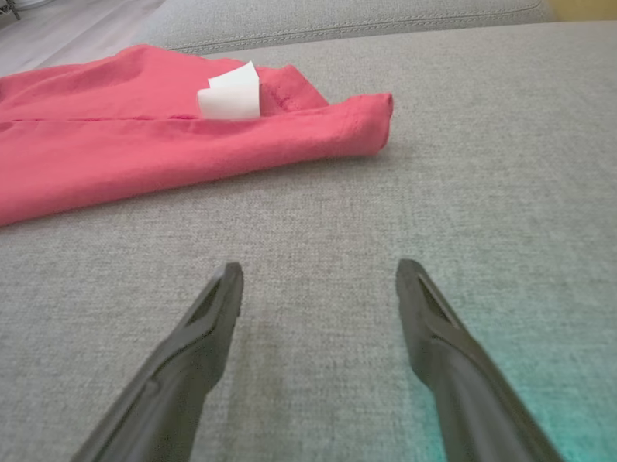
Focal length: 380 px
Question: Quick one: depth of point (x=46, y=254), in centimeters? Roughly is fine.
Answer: 13 centimeters.

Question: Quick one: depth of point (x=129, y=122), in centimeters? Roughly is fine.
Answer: 18 centimeters.

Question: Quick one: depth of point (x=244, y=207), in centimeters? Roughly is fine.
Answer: 14 centimeters.

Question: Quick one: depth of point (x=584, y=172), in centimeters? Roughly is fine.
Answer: 14 centimeters.

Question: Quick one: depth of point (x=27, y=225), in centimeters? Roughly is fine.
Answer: 15 centimeters.

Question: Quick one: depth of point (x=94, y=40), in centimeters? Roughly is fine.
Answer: 177 centimeters.

